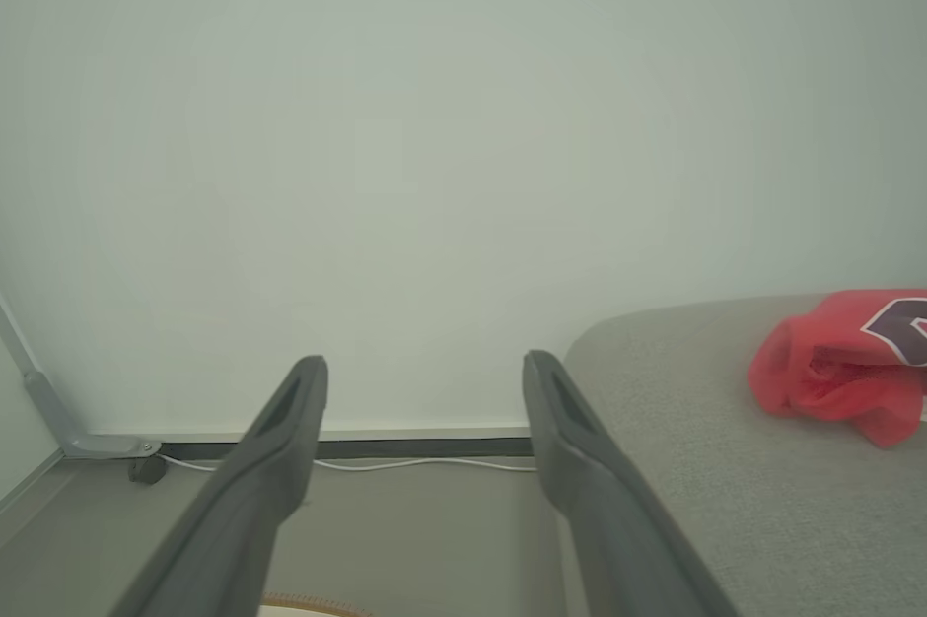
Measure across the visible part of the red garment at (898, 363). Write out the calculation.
Actual size ≈ 9.2 cm
Endpoints: (898, 290), (898, 442)
Size in the image = 442 − 290 = 152 px
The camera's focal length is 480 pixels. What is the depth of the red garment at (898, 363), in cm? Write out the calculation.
Depth = focal length × actual size / size in the image = 480 × 9.2 / 152 = 29.1 cm
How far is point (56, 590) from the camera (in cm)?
74.0
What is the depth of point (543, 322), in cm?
74.6
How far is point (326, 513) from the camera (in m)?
0.813
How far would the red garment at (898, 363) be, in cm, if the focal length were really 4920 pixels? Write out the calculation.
Depth = focal length × actual size / size in the image = 4920 × 9.2 / 152 = 297.8 cm
